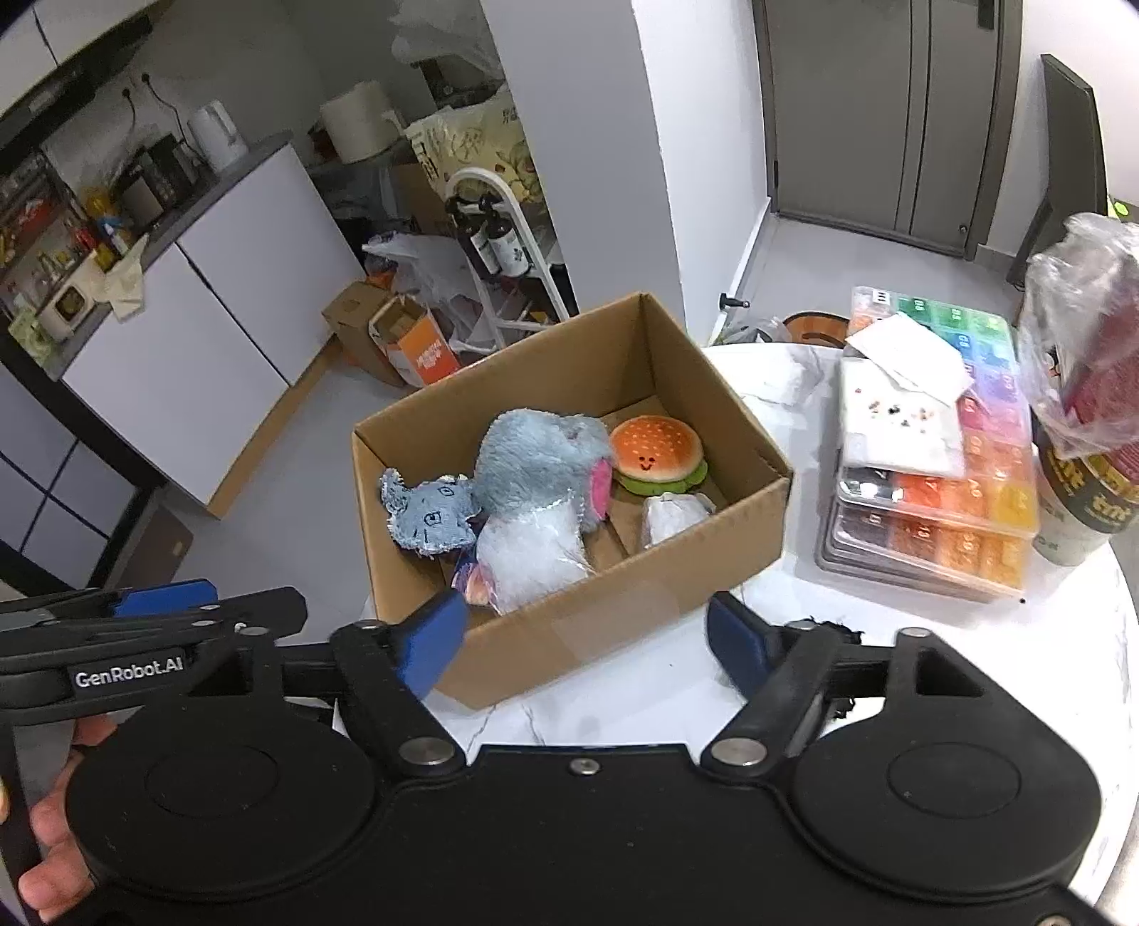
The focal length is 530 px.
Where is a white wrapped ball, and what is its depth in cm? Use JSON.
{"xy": [672, 516], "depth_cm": 29.1}
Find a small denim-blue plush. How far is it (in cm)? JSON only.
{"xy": [426, 510], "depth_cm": 28.9}
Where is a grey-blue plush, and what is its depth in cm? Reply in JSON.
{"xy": [533, 456], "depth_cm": 27.2}
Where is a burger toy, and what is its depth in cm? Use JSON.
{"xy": [658, 452], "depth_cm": 31.2}
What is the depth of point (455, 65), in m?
1.61
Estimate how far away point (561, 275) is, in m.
1.09
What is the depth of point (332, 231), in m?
1.48
